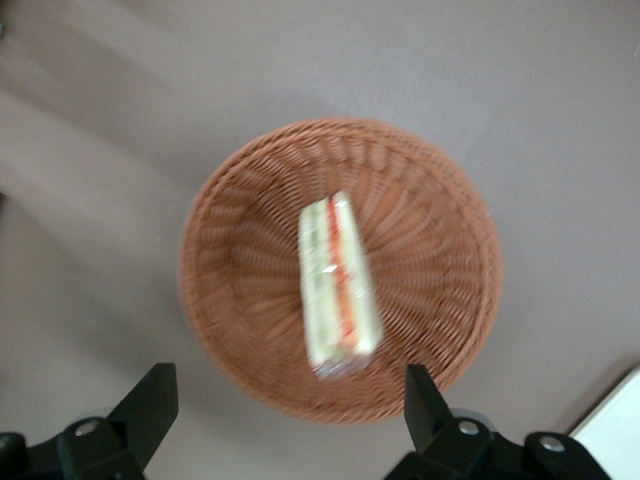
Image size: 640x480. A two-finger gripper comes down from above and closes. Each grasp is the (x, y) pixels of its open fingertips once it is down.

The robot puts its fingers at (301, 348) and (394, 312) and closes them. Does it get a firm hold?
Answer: Yes

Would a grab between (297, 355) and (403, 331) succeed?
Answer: Yes

